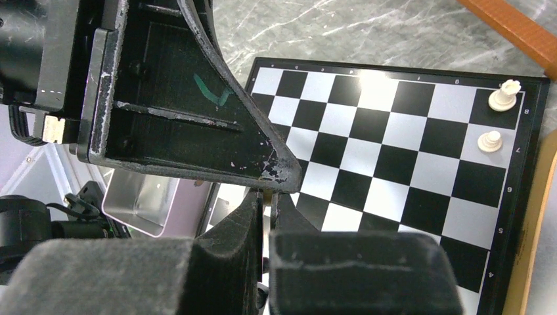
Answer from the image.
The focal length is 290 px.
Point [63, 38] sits 98 millimeters from the camera.
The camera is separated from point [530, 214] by 194 millimeters.
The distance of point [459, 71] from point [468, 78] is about 10 millimeters.
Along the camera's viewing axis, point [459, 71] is 247 millimeters out.
